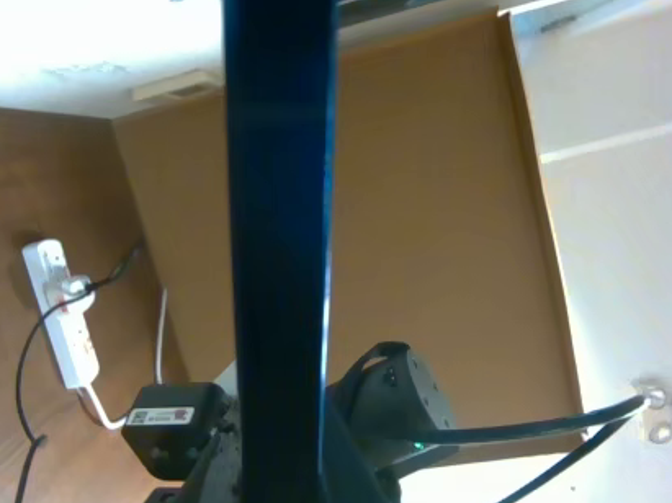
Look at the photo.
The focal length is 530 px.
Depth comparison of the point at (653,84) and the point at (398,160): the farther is the point at (653,84).
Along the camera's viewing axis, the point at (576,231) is 2581 millimetres out.
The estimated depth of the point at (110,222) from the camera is 940 millimetres.
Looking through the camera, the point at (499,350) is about 1058 millimetres away.
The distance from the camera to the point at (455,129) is 994 millimetres.
